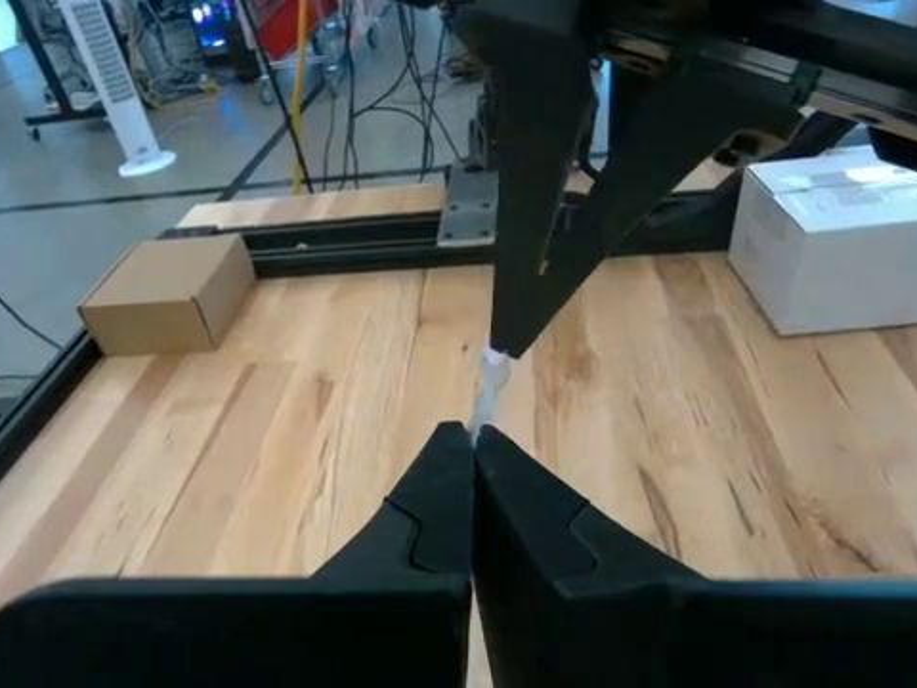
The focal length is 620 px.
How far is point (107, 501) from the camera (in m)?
0.392
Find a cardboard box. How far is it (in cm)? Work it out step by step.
Pixel: (163, 306)
Edge pixels: (82, 302), (248, 290)
Size in the image = sqrt((248 - 82)^2 + (302 - 290)^2) = 166 px
Real size ≈ 13.2 cm
Depth = focal length * real size / size in the image = 620 * 13.2 / 166 = 49.3 cm
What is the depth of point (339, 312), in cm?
51.7
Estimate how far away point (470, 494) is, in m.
0.079
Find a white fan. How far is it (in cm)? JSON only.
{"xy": [90, 29], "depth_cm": 283.5}
